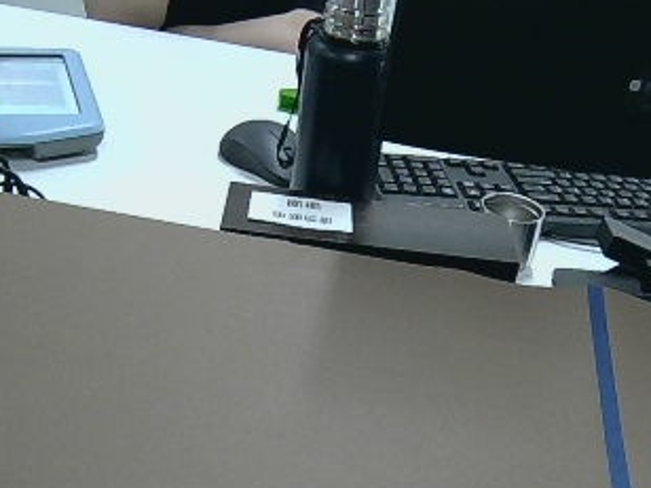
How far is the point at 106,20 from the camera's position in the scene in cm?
121.9

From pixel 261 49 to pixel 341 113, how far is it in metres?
0.463

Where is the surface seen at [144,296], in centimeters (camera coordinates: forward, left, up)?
(56.6, 10.4, -3.1)

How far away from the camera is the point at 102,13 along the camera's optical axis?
1.220 metres

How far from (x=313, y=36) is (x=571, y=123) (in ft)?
0.651

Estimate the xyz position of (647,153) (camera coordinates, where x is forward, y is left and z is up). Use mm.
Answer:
(709, -233, 65)

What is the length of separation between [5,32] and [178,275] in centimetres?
61.1

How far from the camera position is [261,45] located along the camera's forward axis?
1196 millimetres

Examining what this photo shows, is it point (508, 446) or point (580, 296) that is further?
point (580, 296)

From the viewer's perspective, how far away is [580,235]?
884 mm

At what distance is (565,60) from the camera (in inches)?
26.37

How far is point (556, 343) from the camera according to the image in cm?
58.2

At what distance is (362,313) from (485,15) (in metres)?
0.220

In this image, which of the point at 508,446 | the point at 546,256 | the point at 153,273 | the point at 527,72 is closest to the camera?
the point at 508,446

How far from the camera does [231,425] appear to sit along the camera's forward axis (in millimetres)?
484

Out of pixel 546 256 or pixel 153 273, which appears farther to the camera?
pixel 546 256

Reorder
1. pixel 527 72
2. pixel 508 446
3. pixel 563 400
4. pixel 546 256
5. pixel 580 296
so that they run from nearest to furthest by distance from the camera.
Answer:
pixel 508 446
pixel 563 400
pixel 580 296
pixel 527 72
pixel 546 256

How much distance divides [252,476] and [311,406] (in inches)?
2.39

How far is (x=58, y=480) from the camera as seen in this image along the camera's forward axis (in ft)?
1.442

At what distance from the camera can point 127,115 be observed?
0.985 metres

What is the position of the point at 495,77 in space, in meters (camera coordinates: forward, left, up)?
(0.679, -0.117, 0.113)

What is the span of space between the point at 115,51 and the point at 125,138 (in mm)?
203

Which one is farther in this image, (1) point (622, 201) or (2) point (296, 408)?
(1) point (622, 201)
